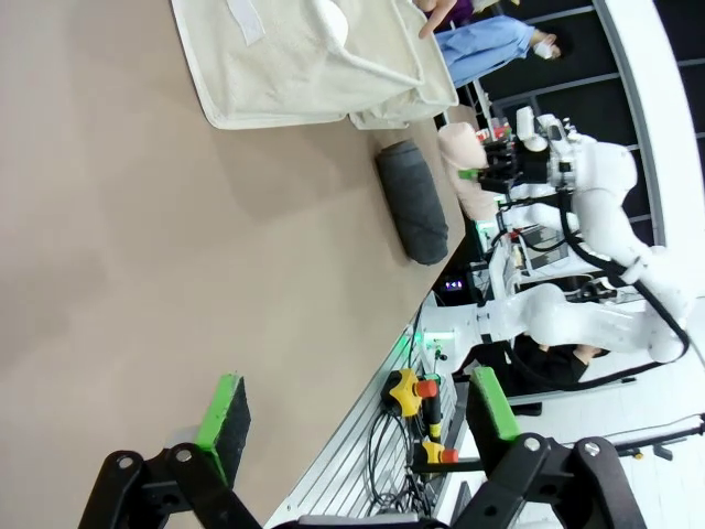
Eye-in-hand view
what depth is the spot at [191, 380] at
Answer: About 10.5 inches.
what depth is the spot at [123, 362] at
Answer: About 8.8 inches.
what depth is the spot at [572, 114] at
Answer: About 142.4 inches.
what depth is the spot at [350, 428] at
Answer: About 27.2 inches.
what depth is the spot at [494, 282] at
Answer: About 86.3 inches.
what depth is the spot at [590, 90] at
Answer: About 134.8 inches.
